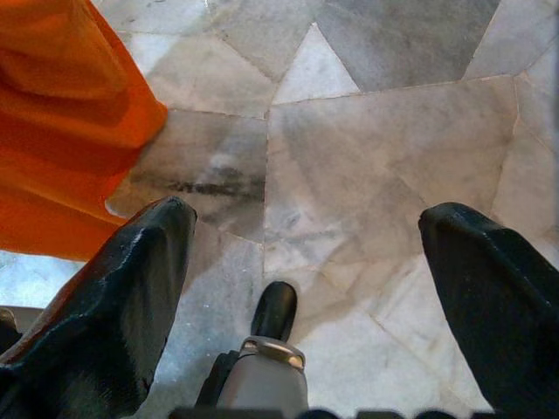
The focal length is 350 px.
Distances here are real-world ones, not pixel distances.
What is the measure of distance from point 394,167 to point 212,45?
1.407 feet

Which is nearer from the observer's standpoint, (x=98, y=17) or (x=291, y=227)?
(x=98, y=17)

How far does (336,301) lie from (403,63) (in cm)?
47.2

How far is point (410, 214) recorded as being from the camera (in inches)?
25.64

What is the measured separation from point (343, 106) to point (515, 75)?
33.6 centimetres

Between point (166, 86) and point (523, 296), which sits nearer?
point (523, 296)

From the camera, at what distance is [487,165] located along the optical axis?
0.661 meters

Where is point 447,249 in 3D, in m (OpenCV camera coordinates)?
(0.042, 0.011, 0.088)

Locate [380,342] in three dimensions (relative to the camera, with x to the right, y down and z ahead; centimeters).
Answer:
(17.7, 24.0, 62.2)

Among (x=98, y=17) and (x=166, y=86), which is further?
(x=166, y=86)

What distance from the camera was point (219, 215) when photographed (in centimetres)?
65.9

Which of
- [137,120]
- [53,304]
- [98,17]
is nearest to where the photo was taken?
[53,304]

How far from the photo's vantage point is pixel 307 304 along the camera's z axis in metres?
0.634

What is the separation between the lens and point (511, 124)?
2.197ft

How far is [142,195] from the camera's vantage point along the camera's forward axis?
669 millimetres

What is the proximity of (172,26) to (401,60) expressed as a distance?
461mm

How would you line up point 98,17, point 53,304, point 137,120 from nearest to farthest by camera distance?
point 53,304
point 98,17
point 137,120

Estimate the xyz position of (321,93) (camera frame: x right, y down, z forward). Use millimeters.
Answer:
(81, -217, 684)

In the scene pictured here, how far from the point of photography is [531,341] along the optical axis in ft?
0.203

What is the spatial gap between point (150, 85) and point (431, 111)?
0.548 m

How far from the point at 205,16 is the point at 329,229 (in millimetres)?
494

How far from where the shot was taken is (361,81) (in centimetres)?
68.5

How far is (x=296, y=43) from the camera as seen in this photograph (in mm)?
699
